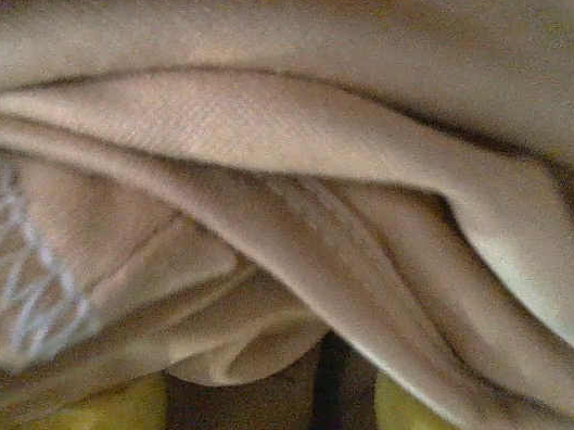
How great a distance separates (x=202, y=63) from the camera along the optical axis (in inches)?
2.37

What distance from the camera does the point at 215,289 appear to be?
0.066 metres

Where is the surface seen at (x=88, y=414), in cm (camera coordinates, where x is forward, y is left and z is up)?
(6.5, 3.2, -3.2)

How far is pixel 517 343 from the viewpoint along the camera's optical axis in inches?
2.64

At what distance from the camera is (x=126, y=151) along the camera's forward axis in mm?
60

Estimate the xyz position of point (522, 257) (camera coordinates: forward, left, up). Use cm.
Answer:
(6.5, -3.5, -0.6)

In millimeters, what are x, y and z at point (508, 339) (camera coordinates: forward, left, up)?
(67, -35, -20)

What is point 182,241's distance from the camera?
61 mm

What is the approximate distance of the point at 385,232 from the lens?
0.067 meters

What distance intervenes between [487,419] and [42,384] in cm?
6.9

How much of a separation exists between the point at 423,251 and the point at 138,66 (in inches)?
1.99

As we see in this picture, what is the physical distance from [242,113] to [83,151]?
23 mm

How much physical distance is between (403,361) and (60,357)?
0.172 ft

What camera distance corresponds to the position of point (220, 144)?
59mm

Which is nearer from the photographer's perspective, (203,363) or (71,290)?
(71,290)

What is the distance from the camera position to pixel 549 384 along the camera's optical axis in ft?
0.220

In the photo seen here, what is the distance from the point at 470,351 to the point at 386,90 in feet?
0.144

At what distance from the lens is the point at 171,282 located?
6.1cm

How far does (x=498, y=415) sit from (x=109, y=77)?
0.079 m

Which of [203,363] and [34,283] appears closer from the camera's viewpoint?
[34,283]
